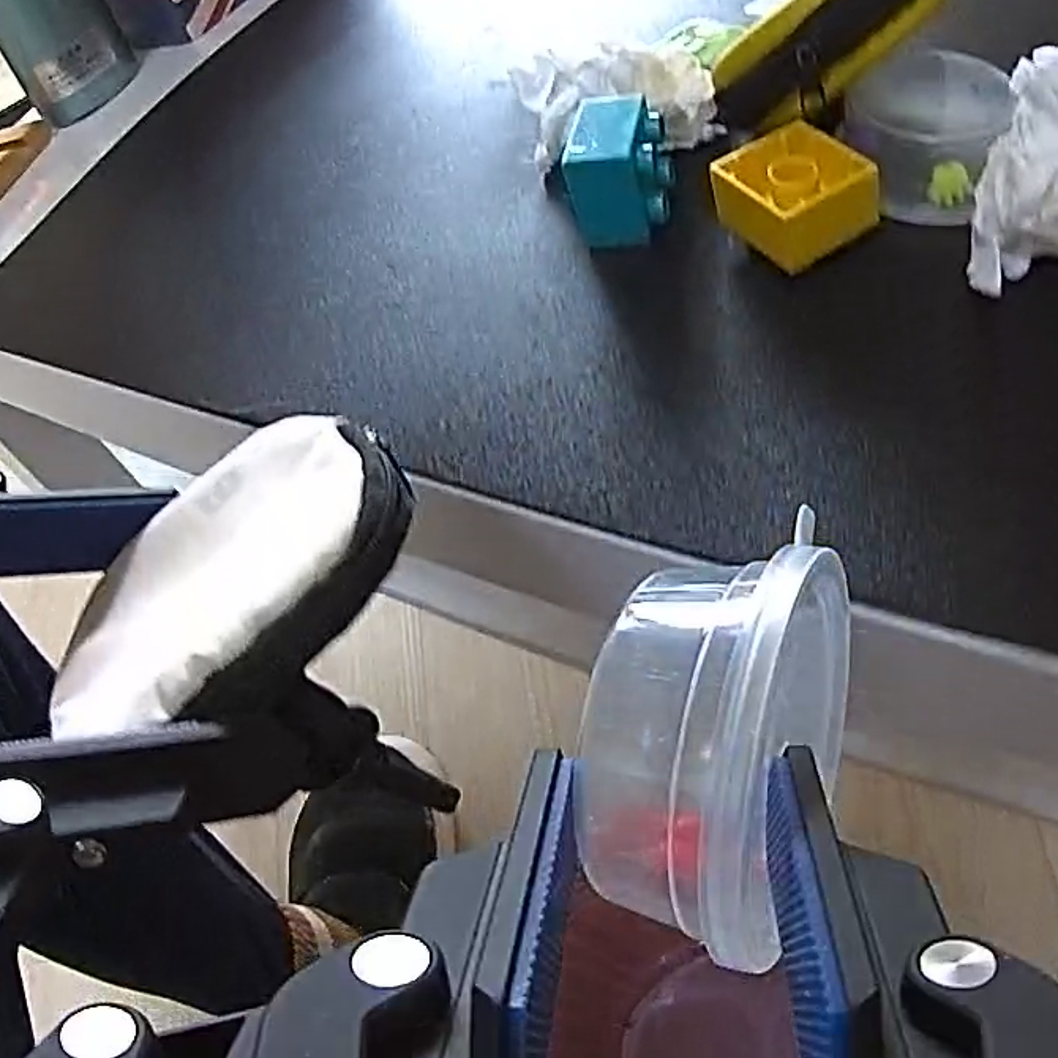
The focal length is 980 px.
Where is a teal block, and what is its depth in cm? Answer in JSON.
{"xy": [611, 168], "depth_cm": 24.1}
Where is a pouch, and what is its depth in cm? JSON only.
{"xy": [232, 602], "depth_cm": 14.8}
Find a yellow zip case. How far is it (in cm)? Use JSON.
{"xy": [832, 10], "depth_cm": 22.0}
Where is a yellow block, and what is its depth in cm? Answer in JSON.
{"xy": [801, 199], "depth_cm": 23.6}
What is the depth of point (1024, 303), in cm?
22.8
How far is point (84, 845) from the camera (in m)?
0.113
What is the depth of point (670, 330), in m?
0.243
